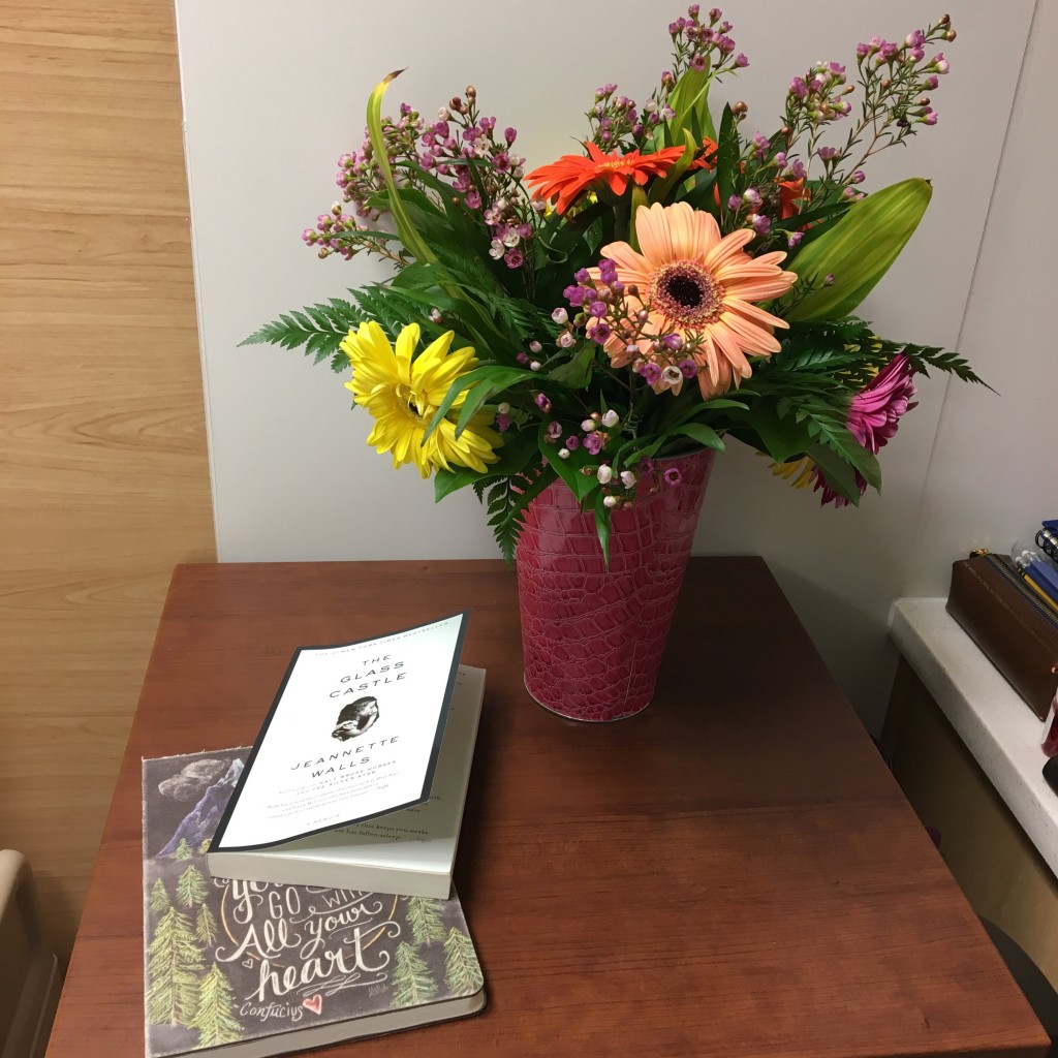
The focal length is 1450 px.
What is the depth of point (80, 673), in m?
1.223
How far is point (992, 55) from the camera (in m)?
1.034
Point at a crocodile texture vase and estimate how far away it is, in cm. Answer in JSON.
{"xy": [599, 601], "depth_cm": 92.5}
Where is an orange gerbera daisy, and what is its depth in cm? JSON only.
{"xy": [698, 293], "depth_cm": 78.4}
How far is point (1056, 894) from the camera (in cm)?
103.2
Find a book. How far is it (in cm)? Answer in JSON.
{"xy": [359, 768], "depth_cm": 86.5}
